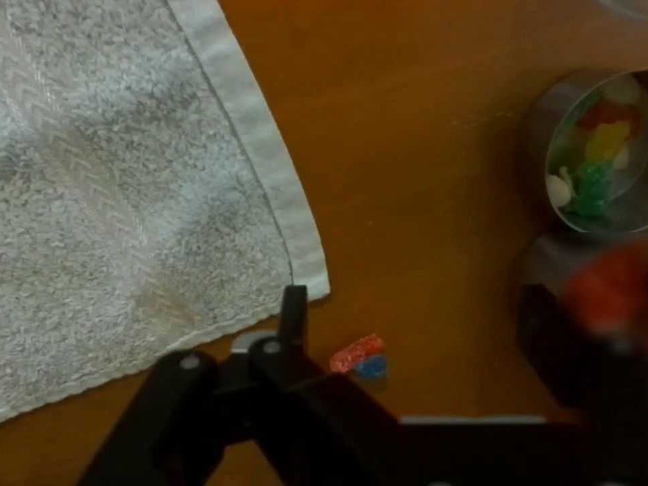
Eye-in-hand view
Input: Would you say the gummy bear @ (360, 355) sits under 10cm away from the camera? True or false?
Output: False
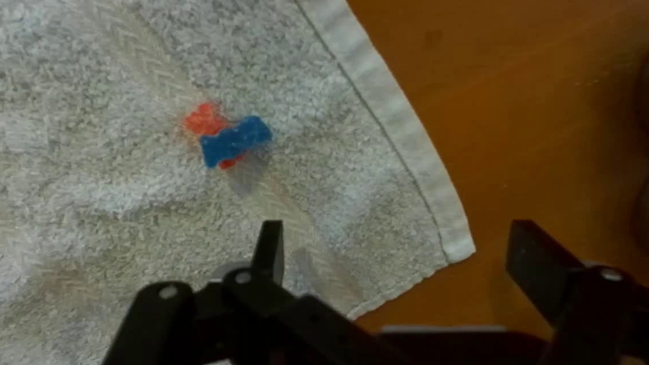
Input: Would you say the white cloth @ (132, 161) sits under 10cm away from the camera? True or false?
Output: False
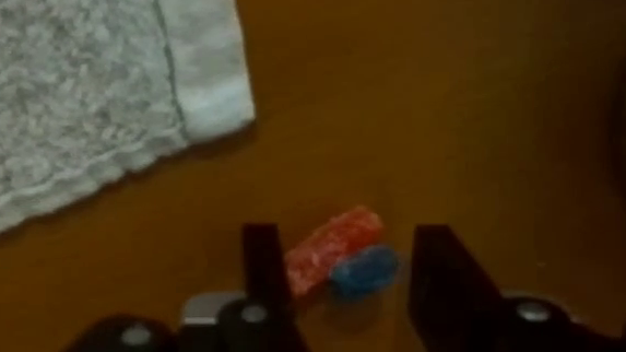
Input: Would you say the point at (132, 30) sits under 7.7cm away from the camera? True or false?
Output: False
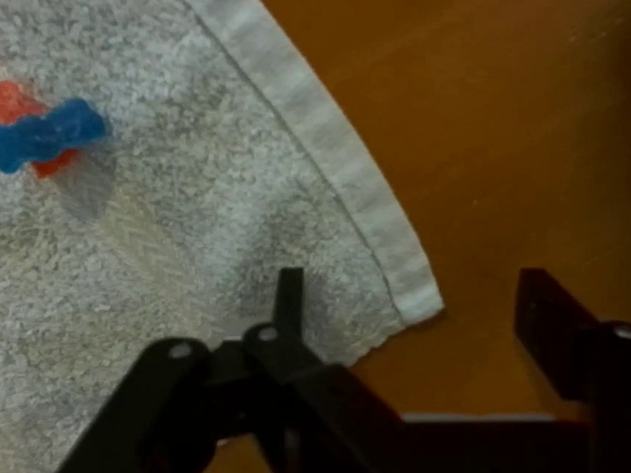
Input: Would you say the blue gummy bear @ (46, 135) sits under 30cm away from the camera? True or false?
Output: True
